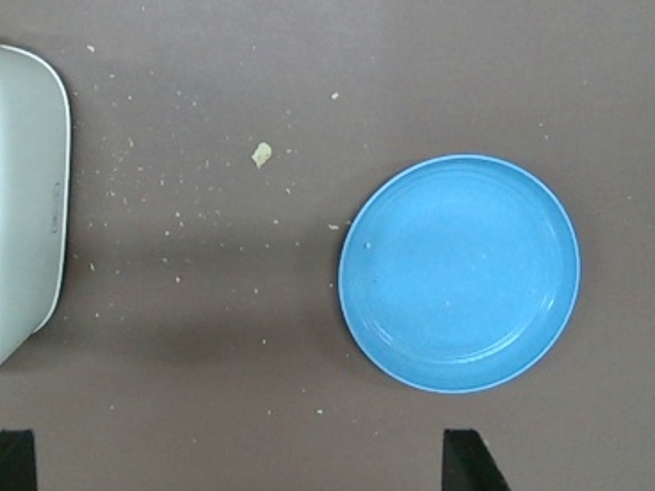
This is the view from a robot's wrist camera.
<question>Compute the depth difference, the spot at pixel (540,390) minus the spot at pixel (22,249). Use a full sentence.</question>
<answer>Compared with the spot at pixel (22,249), the spot at pixel (540,390) is farther from the lens by 18.6 cm.</answer>
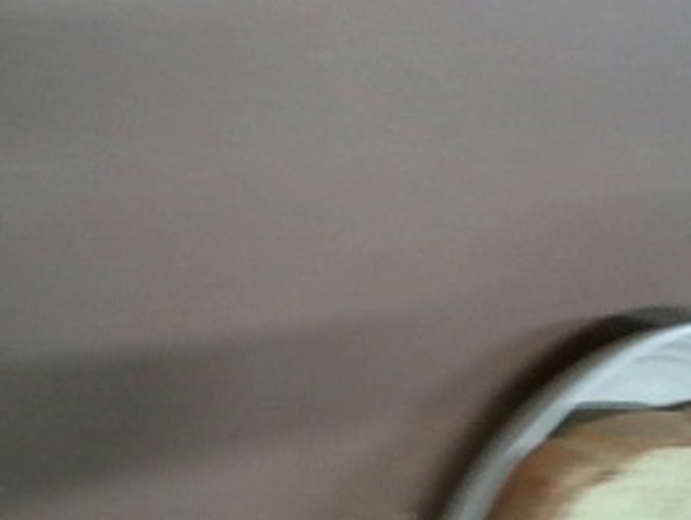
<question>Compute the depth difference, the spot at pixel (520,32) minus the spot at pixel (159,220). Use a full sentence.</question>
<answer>Compared with the spot at pixel (159,220), the spot at pixel (520,32) is farther from the lens by 4.4 cm.</answer>
